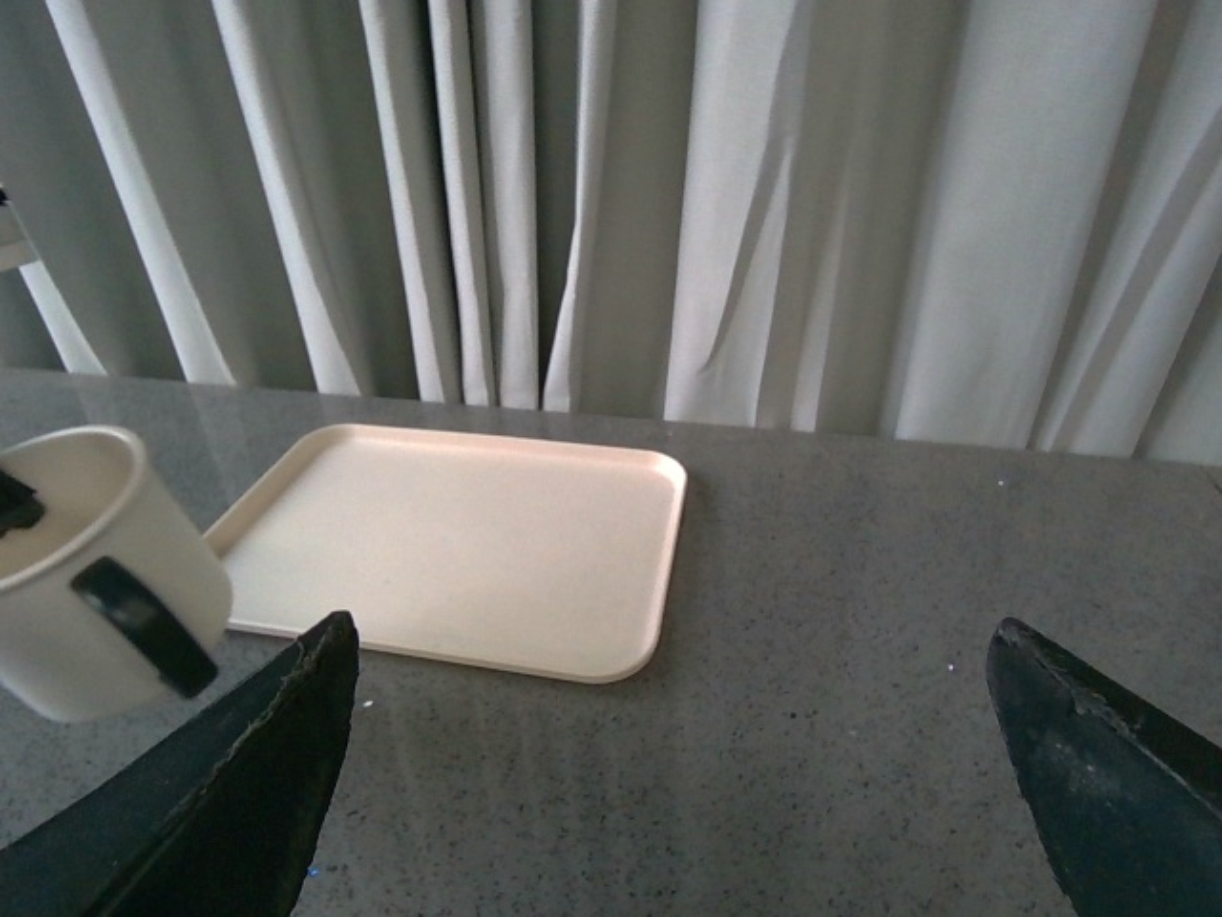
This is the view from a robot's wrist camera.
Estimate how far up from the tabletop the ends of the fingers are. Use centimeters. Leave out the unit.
24.0
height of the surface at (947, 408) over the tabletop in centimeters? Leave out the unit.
3.2
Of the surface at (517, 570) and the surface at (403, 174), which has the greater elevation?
surface at (403, 174)
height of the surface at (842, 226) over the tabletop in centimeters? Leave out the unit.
16.7
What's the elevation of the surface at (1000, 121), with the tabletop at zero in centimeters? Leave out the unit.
24.0
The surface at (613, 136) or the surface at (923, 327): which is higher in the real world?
surface at (613, 136)
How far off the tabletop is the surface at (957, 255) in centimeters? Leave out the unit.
15.3
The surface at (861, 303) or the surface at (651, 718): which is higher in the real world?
surface at (861, 303)
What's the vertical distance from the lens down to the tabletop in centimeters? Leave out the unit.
31.4
